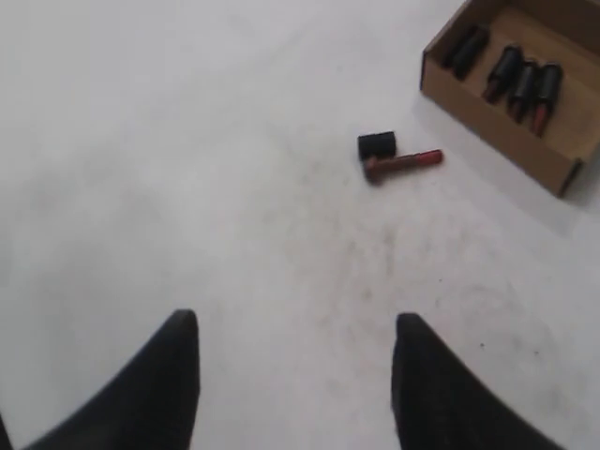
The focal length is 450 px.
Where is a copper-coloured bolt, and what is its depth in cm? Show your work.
Position in the image: (376, 169)
Edges: (364, 171), (439, 162)
Span in pixels = √((439 − 364)² + (171 − 162)²) = 76 px
Physical span ≈ 6.1 cm
Distance = focal length × physical span / span in pixels = 450 × 6.1 / 76 = 36.1 cm
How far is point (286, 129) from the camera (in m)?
0.398
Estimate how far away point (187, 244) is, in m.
0.349
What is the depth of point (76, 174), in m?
0.395
